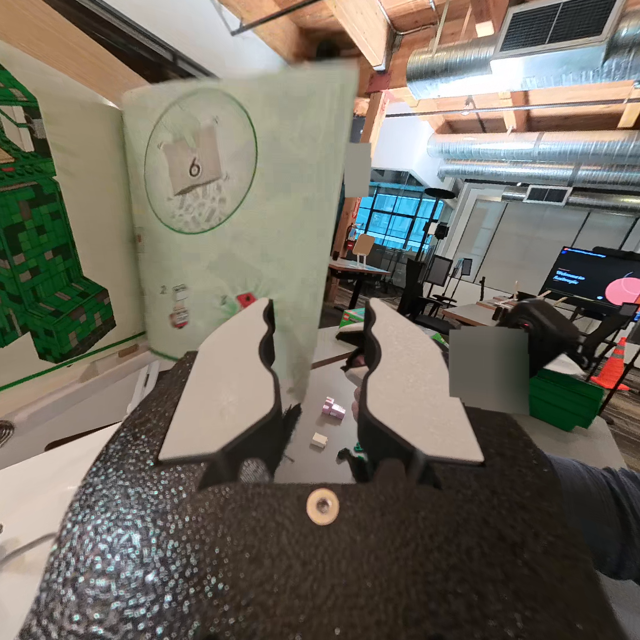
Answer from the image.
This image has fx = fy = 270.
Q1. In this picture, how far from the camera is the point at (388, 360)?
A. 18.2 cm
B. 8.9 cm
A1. B

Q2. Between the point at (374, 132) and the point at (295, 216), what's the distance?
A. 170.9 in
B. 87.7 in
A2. A

